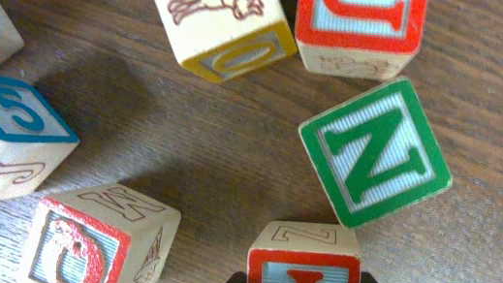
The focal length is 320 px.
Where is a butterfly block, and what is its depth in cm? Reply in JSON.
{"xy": [103, 231], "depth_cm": 8.8}
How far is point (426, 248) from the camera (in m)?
0.11
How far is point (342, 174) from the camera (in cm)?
7.9
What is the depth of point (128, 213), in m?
0.10
